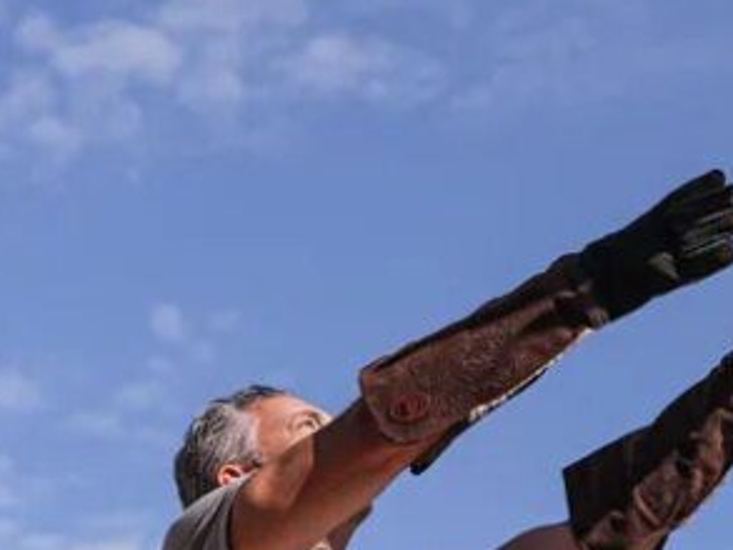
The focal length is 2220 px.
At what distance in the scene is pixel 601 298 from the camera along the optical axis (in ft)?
10.6

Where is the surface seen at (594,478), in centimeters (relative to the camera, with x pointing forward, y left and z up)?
(382, -39, -35)

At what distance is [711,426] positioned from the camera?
3.70 meters

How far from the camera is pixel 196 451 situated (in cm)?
383

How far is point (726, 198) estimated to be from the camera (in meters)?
3.24

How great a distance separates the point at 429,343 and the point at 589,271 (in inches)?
10.1

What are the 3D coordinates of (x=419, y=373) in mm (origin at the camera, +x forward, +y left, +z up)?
(3235, -76, -143)

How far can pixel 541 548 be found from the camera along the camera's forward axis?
3912 millimetres

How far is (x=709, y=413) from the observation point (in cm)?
371

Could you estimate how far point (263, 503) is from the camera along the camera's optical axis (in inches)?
130

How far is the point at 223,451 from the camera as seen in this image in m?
3.79

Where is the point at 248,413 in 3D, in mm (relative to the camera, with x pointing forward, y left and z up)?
(3828, 196, -234)

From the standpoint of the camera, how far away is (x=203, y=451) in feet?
12.5
